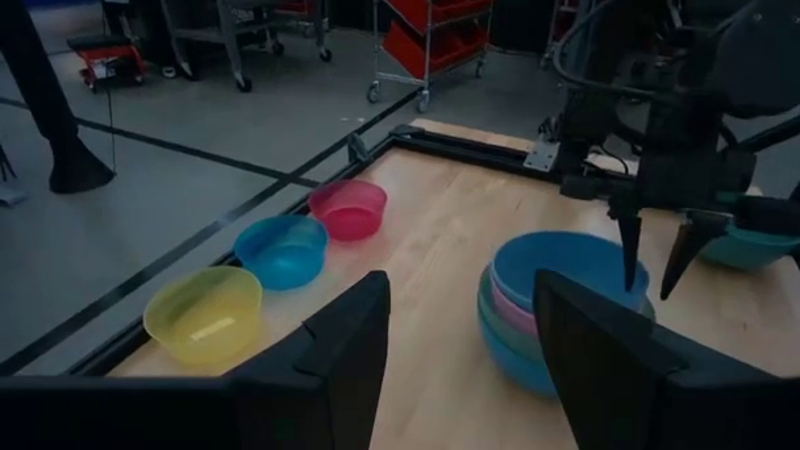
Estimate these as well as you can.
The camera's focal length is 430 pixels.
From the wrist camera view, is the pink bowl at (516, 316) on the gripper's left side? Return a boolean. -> false
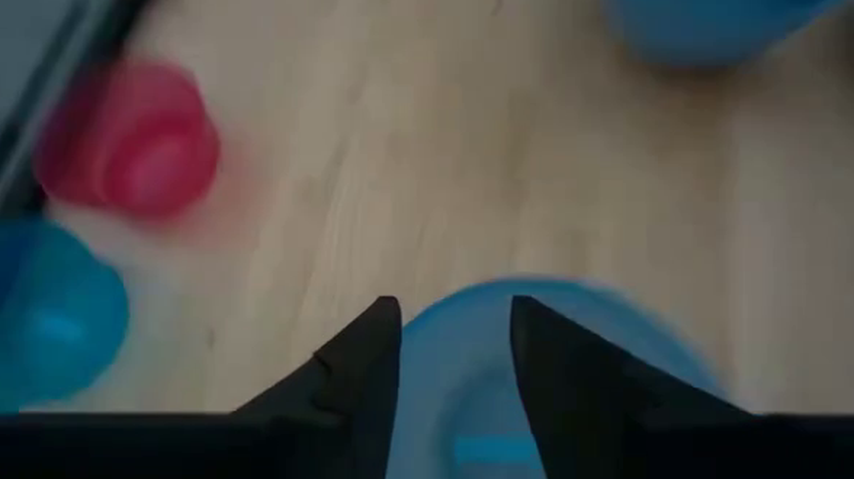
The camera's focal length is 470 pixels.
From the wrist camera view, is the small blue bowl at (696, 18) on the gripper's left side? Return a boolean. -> false
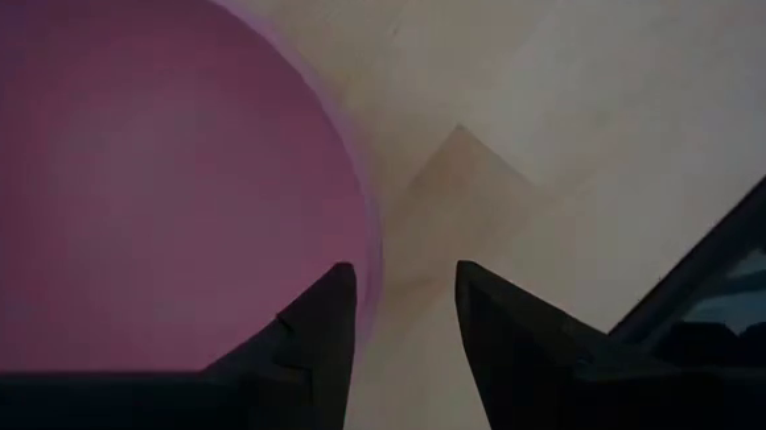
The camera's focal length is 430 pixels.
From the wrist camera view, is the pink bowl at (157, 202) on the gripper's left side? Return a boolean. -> true
